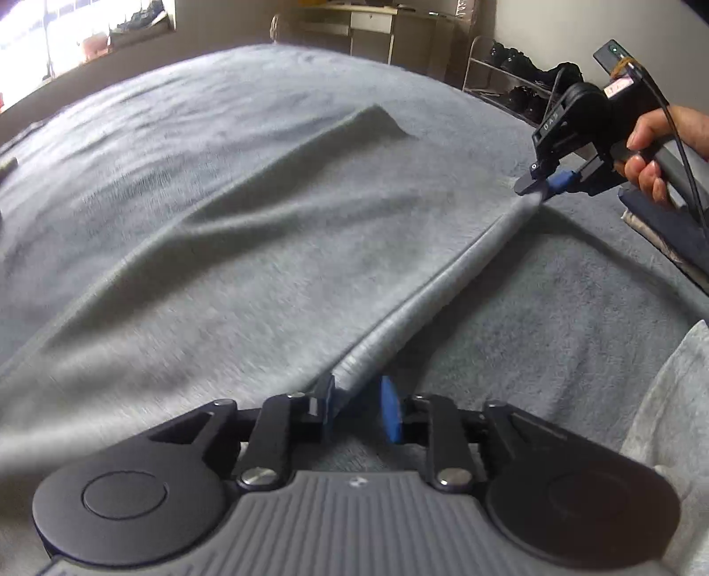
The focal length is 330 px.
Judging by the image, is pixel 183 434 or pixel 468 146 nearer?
pixel 183 434

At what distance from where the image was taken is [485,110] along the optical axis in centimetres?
53.6

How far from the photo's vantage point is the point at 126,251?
0.778 ft

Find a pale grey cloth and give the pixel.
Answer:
(673, 398)

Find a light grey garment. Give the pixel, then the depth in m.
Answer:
(248, 247), 0.240 m

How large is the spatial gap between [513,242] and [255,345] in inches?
8.96

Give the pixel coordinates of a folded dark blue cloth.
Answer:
[665, 231]

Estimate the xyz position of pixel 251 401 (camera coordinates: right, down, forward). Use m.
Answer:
(-0.051, 0.047, 0.155)

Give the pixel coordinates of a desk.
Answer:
(372, 26)

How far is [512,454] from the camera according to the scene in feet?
0.219

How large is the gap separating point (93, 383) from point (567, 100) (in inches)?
16.01

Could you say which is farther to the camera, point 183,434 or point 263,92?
point 263,92

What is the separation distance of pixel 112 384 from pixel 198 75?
85.4 cm

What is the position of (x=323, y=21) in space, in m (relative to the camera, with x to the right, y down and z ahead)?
(-0.193, -1.695, 1.441)

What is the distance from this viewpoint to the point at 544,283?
0.790 ft

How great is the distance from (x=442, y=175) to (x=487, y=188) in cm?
5.0

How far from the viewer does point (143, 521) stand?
43mm

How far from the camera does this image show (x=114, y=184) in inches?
12.11

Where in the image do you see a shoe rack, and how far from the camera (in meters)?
(512, 79), 1.320 meters

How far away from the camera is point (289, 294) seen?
0.705 feet

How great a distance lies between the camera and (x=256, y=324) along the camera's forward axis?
7.81 inches

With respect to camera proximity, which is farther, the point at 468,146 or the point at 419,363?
the point at 468,146
